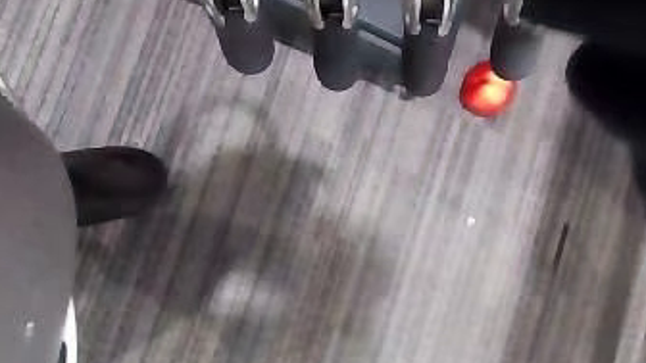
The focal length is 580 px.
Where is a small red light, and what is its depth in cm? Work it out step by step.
Pixel: (479, 98)
Edges: (465, 77), (506, 107)
Size in pixels = √((506 − 465)² + (107 − 77)²) = 51 px
True size ≈ 5.9 cm
Depth = focal length × true size ÷ size in pixels = 580 × 5.9 ÷ 51 = 67.1 cm
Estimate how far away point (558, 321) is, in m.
0.775
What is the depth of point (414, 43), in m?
0.160
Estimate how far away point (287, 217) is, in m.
0.630
